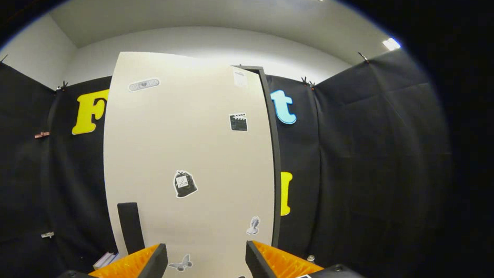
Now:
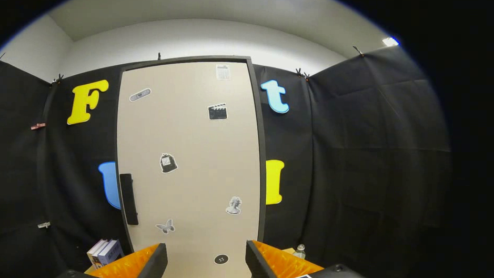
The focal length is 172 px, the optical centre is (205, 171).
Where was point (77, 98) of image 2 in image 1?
[82, 107]
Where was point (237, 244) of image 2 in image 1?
hidden
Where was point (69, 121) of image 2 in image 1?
[73, 131]
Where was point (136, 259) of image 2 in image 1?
on the gripper
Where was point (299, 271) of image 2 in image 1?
on the gripper
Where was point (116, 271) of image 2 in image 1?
on the gripper
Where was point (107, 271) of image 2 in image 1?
on the gripper
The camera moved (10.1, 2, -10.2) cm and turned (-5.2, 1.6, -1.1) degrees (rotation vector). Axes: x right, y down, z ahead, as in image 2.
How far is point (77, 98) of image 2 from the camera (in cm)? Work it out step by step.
Same point in image 1: (82, 107)
Lens distortion: too large to triangulate
Depth ~ 87.0 cm
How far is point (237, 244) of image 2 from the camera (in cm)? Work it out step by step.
Same point in image 1: hidden, so can't triangulate
Depth ~ 41.5 cm
